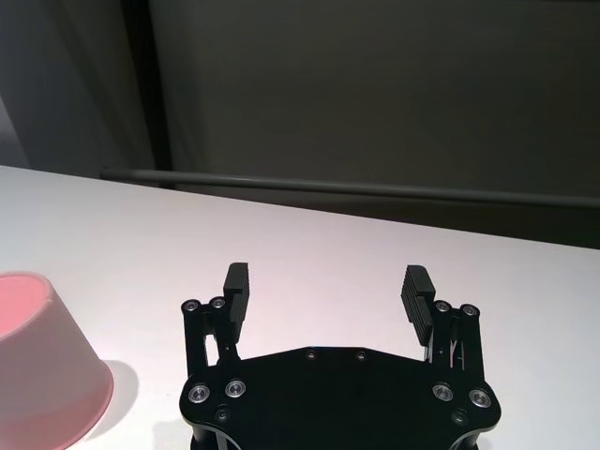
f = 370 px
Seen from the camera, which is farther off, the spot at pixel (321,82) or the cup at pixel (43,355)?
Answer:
spot at pixel (321,82)
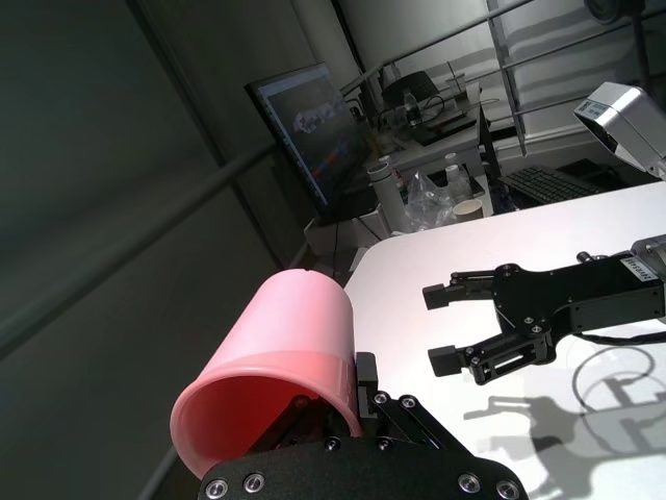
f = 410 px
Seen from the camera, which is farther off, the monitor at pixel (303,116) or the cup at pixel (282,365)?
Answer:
monitor
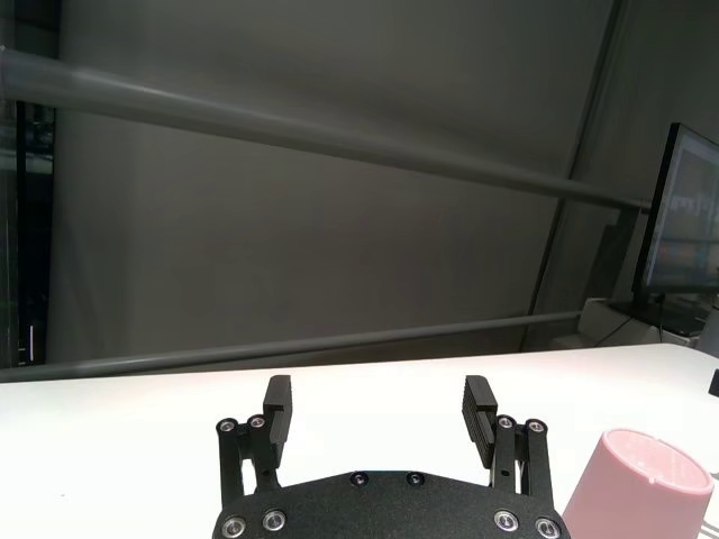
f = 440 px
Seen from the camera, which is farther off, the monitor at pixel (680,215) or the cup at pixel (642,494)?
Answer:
monitor
